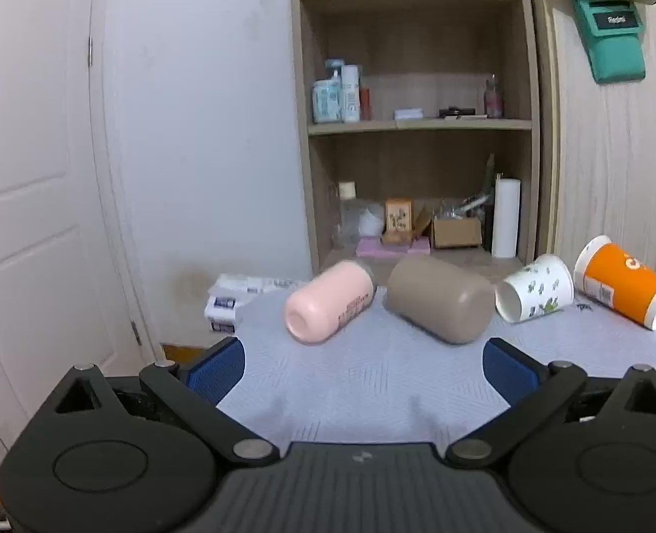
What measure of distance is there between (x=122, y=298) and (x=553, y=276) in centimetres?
141.7

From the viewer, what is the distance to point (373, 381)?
0.33m

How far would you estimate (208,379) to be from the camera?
117mm

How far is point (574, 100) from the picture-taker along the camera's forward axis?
1.722 ft

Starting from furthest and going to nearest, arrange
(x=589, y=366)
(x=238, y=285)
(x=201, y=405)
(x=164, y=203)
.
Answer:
(x=164, y=203) → (x=238, y=285) → (x=589, y=366) → (x=201, y=405)

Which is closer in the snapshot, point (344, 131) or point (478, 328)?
point (478, 328)

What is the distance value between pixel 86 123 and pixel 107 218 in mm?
361

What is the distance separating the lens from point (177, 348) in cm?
150.1

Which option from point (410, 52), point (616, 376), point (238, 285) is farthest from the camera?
point (238, 285)

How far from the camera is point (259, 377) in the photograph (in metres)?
0.35

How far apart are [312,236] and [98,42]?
113.4 centimetres

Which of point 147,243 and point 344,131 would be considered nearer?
point 344,131

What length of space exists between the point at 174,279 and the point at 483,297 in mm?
1270

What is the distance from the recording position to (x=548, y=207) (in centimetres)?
63.5

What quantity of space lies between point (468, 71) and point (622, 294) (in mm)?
738

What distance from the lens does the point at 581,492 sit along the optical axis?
41mm

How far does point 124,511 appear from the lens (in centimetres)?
4.2

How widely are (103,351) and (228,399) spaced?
1161 millimetres

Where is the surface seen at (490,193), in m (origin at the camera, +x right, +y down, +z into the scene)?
(0.411, -0.185, 0.868)

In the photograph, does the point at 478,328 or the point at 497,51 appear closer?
the point at 478,328

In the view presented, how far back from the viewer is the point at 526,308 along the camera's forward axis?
365mm

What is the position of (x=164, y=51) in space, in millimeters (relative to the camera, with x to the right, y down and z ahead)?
(-590, -739, 1052)

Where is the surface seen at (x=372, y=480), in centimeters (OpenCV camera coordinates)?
(0.7, 3.5, 5.4)
